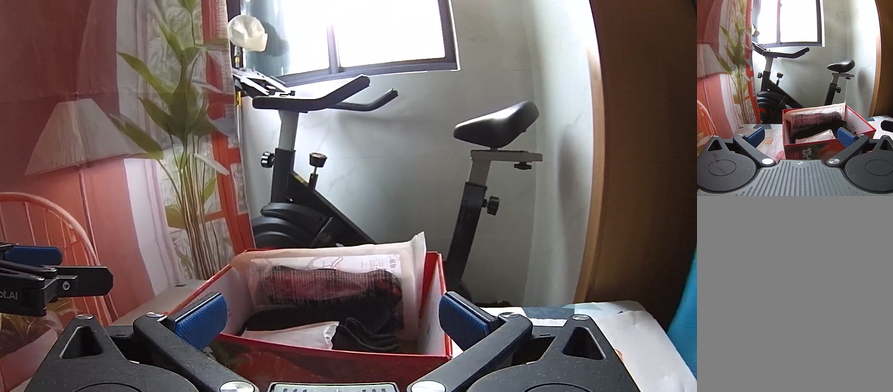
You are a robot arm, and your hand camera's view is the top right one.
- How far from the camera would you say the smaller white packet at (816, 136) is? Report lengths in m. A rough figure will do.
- Somewhere near 0.38 m.
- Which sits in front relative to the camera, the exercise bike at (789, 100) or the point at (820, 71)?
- Closer: the exercise bike at (789, 100)
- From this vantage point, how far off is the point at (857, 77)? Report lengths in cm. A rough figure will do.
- 93 cm from the camera.
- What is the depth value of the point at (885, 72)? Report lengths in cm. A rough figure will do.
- About 56 cm from the camera.
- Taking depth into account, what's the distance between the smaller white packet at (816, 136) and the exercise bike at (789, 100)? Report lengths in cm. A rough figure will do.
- My estimate is 63 cm.
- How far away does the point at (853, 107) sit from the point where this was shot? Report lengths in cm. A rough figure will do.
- Approximately 103 cm.
